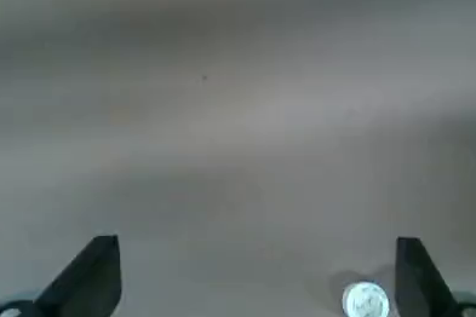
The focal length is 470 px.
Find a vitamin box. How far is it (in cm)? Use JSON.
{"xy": [366, 305], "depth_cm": 36.9}
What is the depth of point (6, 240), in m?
0.426
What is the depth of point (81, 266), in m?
0.120
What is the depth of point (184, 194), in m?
0.439
